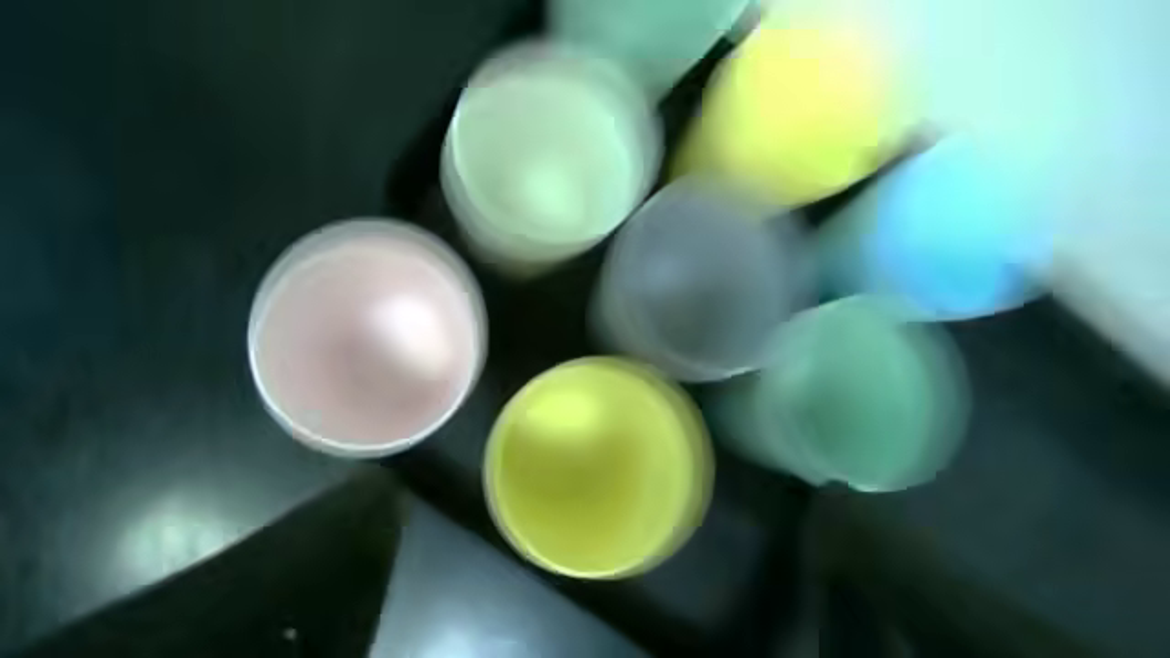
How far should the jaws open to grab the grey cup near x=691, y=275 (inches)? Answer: Looks like 3.1 in.
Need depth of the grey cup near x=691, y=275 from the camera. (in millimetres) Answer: Close to 242 mm.
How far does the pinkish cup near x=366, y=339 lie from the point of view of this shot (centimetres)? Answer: About 21.1 cm.
